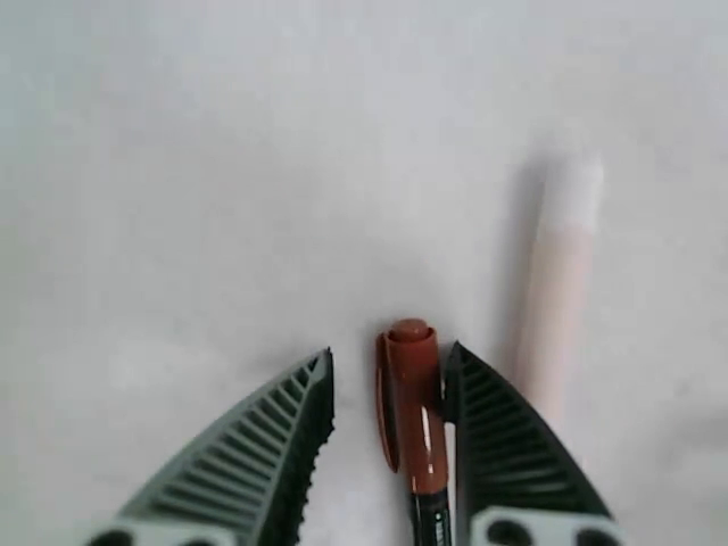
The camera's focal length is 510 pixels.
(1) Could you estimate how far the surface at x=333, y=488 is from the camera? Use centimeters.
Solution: 13.5 centimetres or so.
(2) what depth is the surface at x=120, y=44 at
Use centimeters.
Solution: About 10.7 centimetres.
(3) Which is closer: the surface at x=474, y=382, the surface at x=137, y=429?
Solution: The surface at x=474, y=382.
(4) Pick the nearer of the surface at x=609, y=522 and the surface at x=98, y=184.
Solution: Should be the surface at x=609, y=522.
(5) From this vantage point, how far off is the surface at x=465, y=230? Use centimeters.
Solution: Estimated at 11.9 centimetres.
